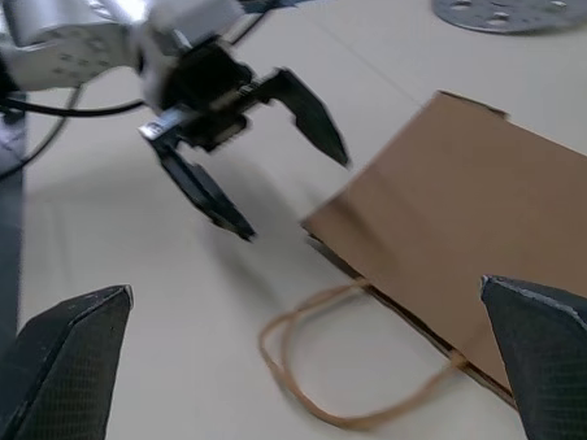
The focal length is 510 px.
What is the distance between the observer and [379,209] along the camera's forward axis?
365mm

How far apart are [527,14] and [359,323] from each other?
0.528 meters

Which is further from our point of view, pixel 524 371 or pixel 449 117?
pixel 449 117

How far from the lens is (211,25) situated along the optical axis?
261mm

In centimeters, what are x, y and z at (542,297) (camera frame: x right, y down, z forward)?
(4.1, 1.3, 8.6)

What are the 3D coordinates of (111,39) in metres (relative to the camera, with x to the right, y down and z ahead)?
(-0.116, -0.114, 0.320)

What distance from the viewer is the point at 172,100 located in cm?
30.4

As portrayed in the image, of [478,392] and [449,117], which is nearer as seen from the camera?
[478,392]

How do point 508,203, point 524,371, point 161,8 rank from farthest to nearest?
point 508,203 > point 161,8 > point 524,371

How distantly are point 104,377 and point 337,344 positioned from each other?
9.23 inches

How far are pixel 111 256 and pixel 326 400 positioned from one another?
19.3 cm

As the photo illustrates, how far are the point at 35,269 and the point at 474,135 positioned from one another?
336 millimetres

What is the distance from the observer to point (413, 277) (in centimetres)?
32.8

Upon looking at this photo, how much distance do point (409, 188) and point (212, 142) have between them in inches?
5.67

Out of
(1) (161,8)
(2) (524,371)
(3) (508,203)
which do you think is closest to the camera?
(2) (524,371)

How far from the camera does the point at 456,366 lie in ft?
0.952

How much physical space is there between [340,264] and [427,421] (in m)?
0.122

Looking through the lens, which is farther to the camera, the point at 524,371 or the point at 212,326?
the point at 212,326

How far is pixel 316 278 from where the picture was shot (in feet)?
1.136

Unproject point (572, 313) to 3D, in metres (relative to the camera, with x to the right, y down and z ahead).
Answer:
(0.041, 0.014, 0.078)

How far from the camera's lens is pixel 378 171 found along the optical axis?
15.08 inches

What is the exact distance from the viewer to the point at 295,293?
0.336m

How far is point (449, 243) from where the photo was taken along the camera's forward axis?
1.104 feet
